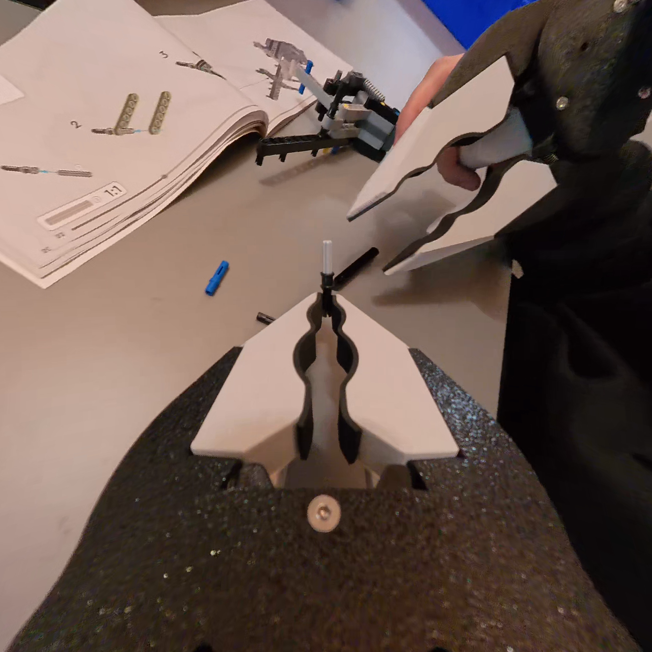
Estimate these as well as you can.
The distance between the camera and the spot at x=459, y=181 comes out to 20 centimeters.
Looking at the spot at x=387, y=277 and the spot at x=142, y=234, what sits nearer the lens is the spot at x=142, y=234.
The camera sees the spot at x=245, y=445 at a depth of 7 centimeters.
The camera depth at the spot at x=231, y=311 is 17 centimeters.
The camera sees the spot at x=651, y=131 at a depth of 205 centimeters.
